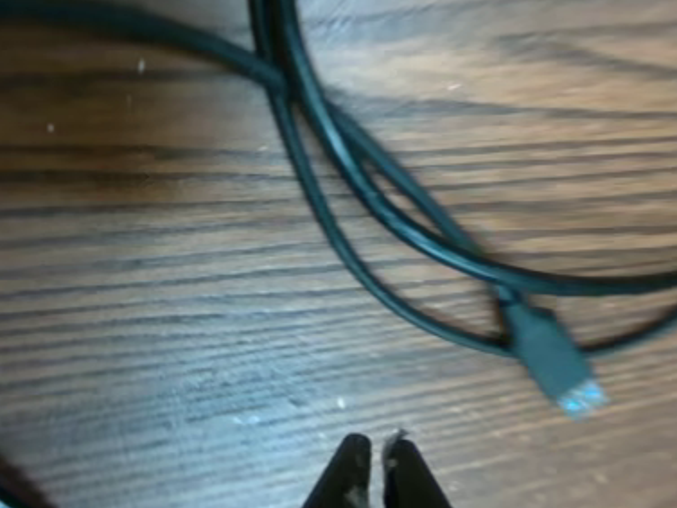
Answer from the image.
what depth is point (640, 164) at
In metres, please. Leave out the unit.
0.142

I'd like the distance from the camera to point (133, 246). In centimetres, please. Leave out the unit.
11.9

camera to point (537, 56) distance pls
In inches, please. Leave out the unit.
4.9

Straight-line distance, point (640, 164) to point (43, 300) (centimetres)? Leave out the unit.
14.0

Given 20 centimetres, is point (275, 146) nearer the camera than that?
yes

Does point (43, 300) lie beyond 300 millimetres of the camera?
no

